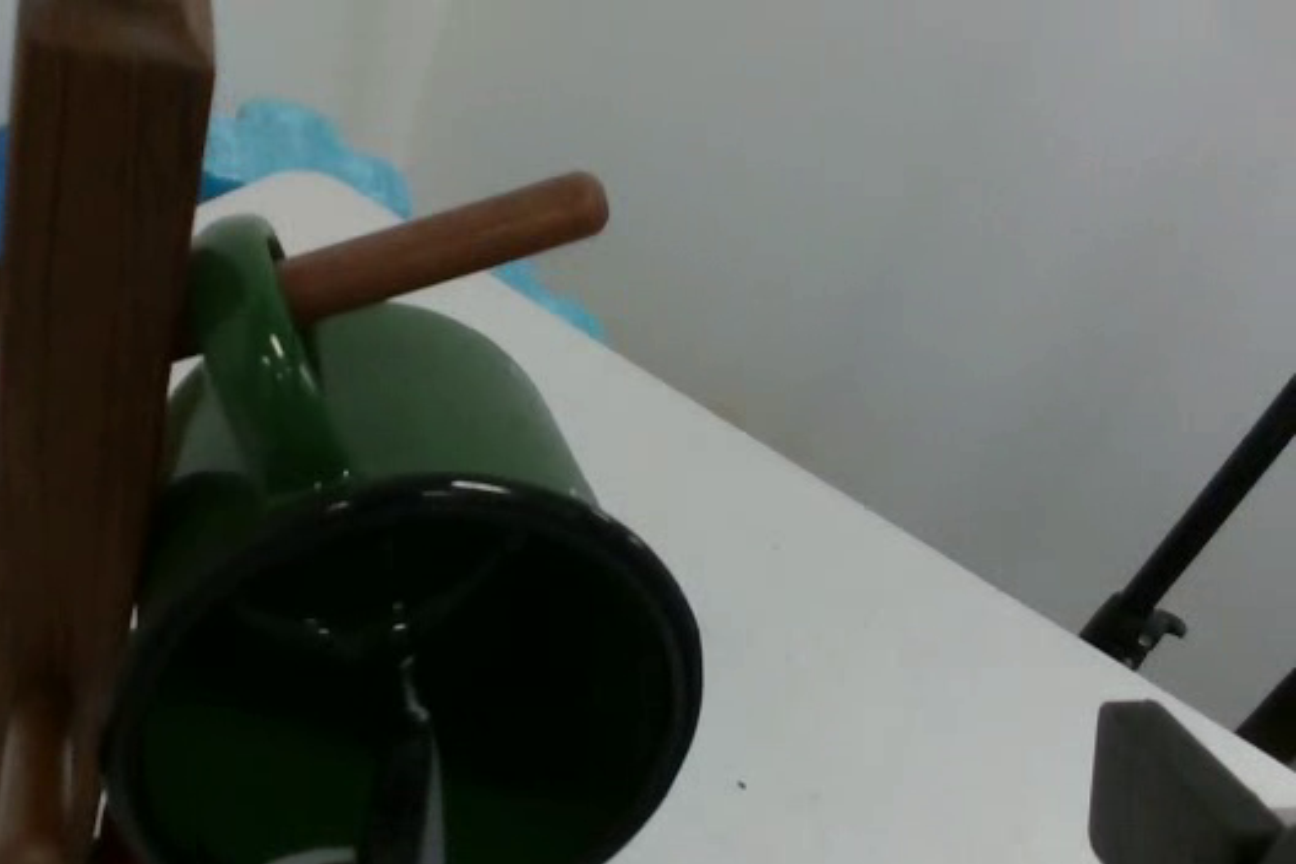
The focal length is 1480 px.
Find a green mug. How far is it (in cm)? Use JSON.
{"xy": [376, 514], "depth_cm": 19.1}
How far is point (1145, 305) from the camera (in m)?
1.00
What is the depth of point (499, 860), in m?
0.24
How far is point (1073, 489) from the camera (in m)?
1.10
